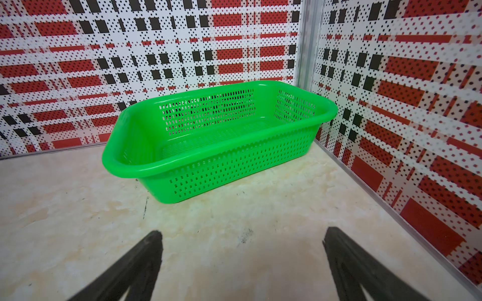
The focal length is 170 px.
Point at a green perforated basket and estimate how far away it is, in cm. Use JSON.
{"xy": [208, 161], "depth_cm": 23.8}
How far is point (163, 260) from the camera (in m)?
0.20
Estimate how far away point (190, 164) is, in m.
0.23
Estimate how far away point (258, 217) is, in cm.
24.9
